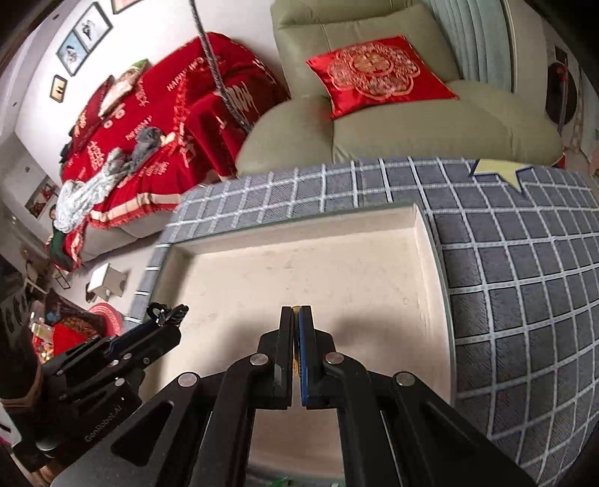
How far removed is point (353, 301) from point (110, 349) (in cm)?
19.9

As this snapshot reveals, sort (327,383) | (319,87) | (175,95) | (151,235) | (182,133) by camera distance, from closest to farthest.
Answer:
(327,383)
(182,133)
(319,87)
(175,95)
(151,235)

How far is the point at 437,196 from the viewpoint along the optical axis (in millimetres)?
209

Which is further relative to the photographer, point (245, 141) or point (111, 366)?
point (245, 141)

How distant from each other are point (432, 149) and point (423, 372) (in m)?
0.448

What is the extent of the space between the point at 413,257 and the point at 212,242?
214 mm

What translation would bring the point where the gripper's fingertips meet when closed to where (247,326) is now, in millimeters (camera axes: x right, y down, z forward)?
(-43, 29, 74)

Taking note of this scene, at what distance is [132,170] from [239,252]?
125.4 cm

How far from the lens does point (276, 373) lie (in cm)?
7.4

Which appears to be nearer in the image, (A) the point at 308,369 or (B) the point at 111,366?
(A) the point at 308,369

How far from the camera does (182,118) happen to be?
62.3 centimetres

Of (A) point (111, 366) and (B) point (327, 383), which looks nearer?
(B) point (327, 383)

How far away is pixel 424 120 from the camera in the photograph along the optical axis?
0.426m

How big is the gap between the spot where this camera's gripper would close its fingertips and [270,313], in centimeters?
7.8

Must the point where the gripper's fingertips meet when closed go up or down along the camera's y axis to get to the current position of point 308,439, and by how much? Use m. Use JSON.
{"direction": "down", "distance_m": 0.101}

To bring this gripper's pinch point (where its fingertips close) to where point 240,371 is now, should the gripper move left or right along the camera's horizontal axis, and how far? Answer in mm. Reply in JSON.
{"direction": "left", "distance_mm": 19}

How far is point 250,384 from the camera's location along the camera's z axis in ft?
0.218

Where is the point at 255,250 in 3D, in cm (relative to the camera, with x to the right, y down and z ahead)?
(-4.1, -0.6, 25.0)

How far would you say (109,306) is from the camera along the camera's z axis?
655 mm

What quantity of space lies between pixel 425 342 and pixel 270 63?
150.8 centimetres

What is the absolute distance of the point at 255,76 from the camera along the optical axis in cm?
91.3

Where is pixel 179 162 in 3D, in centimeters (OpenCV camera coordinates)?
(-46.5, -37.9, 80.2)

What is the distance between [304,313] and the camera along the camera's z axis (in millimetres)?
113

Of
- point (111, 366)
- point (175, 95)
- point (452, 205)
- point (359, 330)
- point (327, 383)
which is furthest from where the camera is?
point (175, 95)

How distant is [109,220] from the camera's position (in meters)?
1.040

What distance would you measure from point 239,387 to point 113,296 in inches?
70.84

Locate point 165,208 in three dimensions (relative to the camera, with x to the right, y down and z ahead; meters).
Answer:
(-0.590, -0.219, 0.935)
